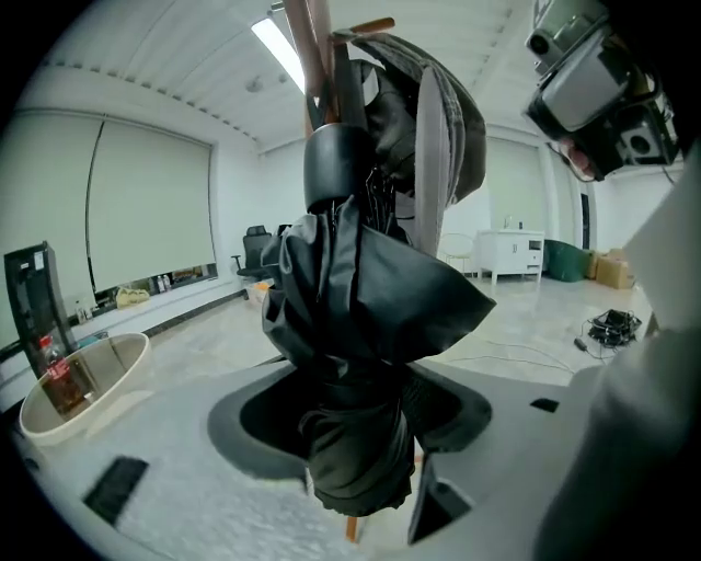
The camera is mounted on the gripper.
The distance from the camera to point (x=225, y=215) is 2.17 metres.
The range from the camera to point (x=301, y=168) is 2.63 metres.
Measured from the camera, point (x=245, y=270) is 2.33 metres away.
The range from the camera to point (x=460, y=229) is 2.37 metres.
